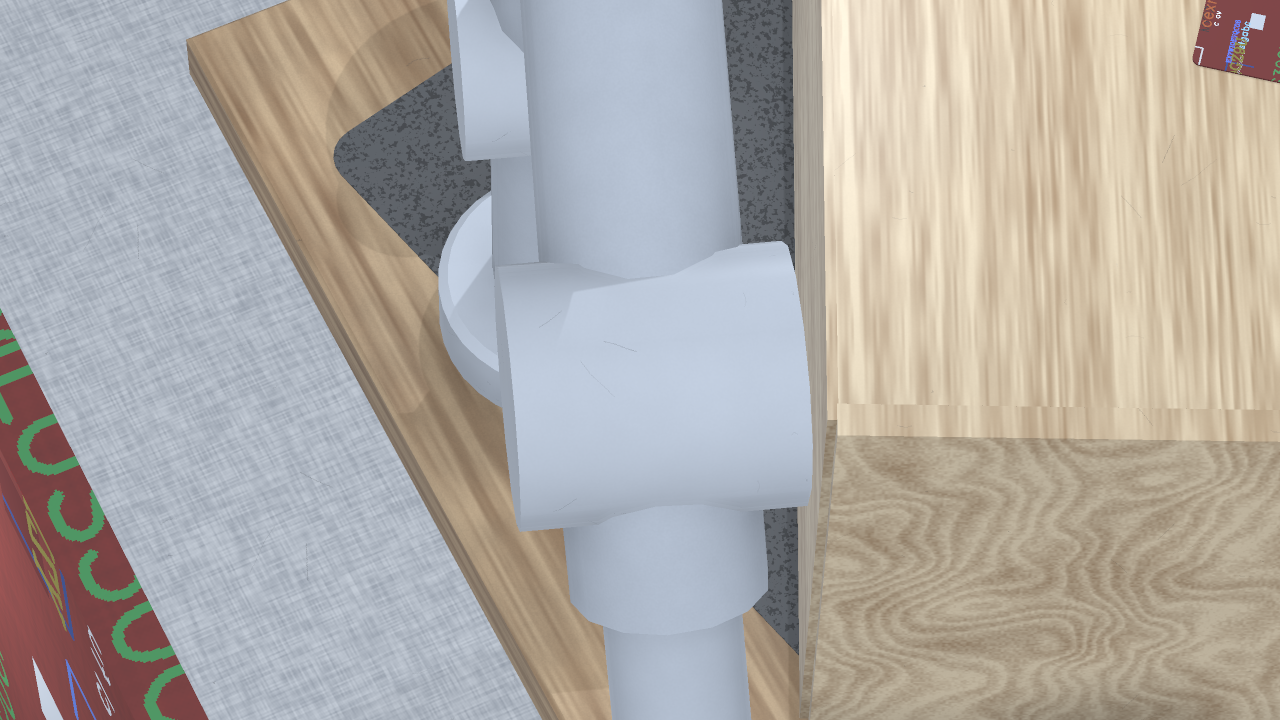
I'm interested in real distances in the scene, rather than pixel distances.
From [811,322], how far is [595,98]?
412 millimetres

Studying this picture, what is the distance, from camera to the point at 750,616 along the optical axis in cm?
199.8

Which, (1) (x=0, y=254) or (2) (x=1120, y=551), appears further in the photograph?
(1) (x=0, y=254)

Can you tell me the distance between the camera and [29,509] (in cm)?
153.9

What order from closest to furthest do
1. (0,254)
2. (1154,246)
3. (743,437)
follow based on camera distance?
(743,437)
(1154,246)
(0,254)

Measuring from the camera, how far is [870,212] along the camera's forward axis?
182.7 cm

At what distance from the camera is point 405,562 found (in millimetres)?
2849

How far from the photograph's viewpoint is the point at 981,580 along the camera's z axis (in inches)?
73.41

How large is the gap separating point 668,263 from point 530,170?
428mm

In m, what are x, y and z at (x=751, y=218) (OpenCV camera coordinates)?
(0.047, -0.059, 2.098)

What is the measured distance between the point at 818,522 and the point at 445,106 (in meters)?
0.361

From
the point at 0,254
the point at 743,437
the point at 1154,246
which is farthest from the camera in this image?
the point at 0,254

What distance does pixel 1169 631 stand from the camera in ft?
6.224

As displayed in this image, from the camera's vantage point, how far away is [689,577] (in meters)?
1.524

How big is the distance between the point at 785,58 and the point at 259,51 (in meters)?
0.226

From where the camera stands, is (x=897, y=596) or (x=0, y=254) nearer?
(x=897, y=596)

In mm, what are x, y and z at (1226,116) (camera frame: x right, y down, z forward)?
(218, -90, 1852)

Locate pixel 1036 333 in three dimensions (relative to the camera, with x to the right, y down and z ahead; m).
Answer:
(0.143, -0.010, 1.800)

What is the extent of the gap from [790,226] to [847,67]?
241mm

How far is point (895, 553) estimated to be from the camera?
72.75 inches

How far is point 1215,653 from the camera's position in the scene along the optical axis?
1912 millimetres

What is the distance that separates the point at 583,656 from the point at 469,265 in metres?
0.173
